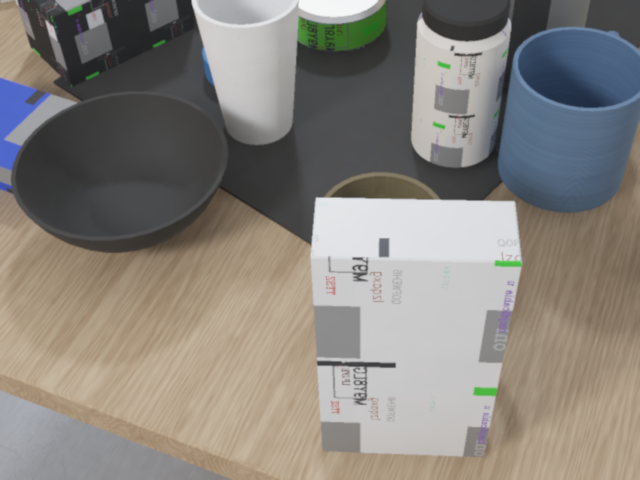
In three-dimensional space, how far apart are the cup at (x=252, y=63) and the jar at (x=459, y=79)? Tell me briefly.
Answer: About 139mm apart.
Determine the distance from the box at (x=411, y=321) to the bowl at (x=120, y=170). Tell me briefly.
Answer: That's roughly 319mm.
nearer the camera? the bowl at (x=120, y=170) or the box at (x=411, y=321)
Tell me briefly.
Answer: Should be the box.
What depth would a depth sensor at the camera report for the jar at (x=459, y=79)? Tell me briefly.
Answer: Close to 608mm.
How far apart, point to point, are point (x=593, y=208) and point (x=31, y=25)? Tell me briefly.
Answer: 459mm or so.
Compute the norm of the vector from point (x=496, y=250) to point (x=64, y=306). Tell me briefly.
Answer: Roughly 317mm.
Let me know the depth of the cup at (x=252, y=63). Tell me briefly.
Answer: Looks like 632mm.
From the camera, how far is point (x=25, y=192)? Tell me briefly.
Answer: Point (x=25, y=192) sits about 618mm away.
